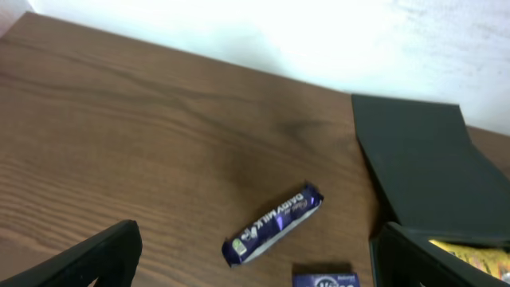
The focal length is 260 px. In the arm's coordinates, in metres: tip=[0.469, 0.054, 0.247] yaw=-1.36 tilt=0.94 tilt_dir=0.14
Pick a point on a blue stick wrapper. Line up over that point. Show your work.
Blue stick wrapper: at (241, 248)
Spot straight below the gripper: (235, 263)
Offset right in the picture ≈ 0.008 m
Offset up in the picture ≈ 0.017 m
Picture right, in the arm's axes = (cos(yaw), sin(yaw)) = (cos(-1.36), sin(-1.36)) = (0.209, -0.978)
Picture up, in the arm's axes = (-sin(yaw), cos(yaw)) = (0.978, 0.209)
Move = offset right · picture right + offset up · picture up = 0.008 · (0.209, -0.978) + 0.017 · (0.978, 0.209) = (0.018, -0.004) m
New position = tip + move = (0.469, 0.054) + (0.018, -0.004) = (0.487, 0.050) m
Length of the move = √(0.018² + (-0.004)²) = 0.018 m
Lined up already (within 0.02 m)? 0.018 < 0.02, so yes
